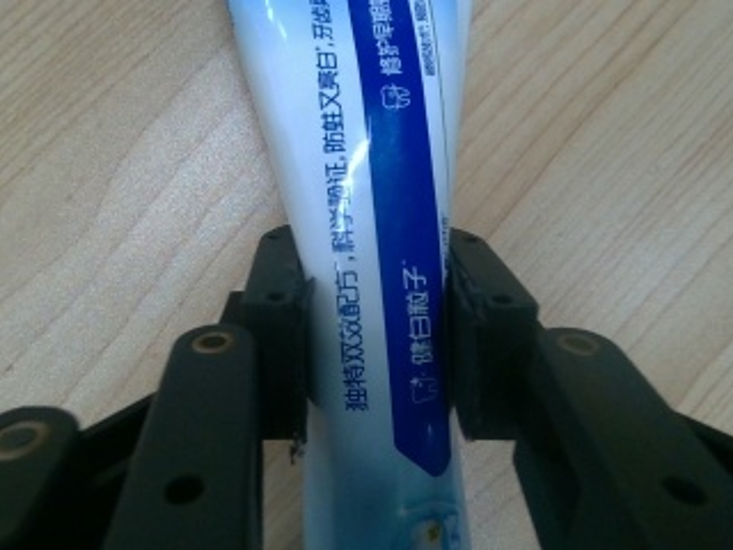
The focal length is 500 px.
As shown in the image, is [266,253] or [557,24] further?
[557,24]

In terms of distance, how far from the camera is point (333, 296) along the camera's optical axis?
0.087 metres

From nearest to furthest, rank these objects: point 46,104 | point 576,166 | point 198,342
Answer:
point 198,342, point 46,104, point 576,166

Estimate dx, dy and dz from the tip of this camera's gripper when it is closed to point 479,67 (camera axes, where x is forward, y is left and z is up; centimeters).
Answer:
(0.9, -2.4, 5.2)

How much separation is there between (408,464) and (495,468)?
4.8 cm

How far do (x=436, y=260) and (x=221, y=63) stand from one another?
68mm

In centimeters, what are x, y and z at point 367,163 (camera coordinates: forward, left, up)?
(8.5, 0.0, 1.9)

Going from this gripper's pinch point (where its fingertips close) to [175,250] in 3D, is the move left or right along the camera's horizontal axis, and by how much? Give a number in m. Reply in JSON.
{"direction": "left", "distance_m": 0.047}

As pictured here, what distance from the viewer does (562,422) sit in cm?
6.4

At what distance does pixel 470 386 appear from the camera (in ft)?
0.272

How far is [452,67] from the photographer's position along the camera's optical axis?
0.297 ft

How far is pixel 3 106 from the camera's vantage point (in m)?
0.104

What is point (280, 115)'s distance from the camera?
8.6 cm

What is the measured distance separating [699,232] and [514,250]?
50 millimetres

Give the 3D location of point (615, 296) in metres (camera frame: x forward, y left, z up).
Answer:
(0.129, -0.062, -0.006)

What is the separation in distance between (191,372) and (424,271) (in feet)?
0.138

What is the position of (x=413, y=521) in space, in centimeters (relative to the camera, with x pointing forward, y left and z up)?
(8.8, -0.8, -4.3)

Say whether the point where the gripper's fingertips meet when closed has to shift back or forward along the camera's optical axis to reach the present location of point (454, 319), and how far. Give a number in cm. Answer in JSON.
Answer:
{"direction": "back", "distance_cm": 2.5}

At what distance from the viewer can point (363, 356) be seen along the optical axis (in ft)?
0.285

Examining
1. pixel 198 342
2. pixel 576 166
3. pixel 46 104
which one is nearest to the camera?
pixel 198 342

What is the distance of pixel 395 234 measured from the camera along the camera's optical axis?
0.086 metres

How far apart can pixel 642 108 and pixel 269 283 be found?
0.349 ft

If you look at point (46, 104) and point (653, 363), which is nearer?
point (46, 104)

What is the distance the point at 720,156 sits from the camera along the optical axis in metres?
0.133

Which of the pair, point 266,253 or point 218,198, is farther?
point 218,198

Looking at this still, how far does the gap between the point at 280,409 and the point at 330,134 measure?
1.84 inches

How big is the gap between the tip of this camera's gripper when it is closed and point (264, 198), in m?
0.033
